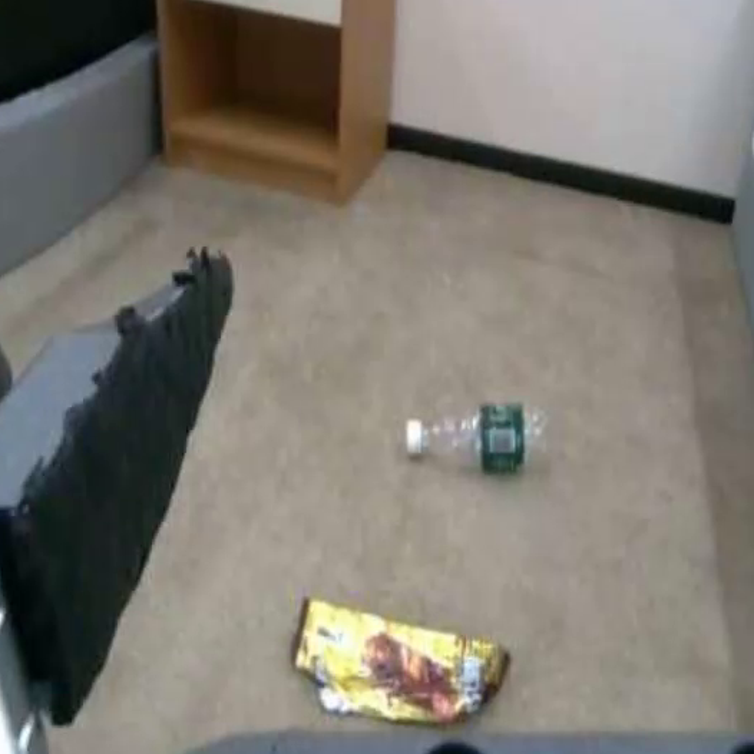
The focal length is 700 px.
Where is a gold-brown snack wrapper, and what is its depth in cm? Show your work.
Pixel: (400, 661)
Opposite edges: (294, 648), (492, 695)
Span in pixels = sqrt((492 - 294)**2 + (695 - 648)**2) = 204 px
Real span ~ 18.9 cm
Distance = focal length * real span / span in pixels = 700 * 18.9 / 204 = 64.9 cm
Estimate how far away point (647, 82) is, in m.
1.572
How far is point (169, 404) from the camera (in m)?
0.102
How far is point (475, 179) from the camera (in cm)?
163.2
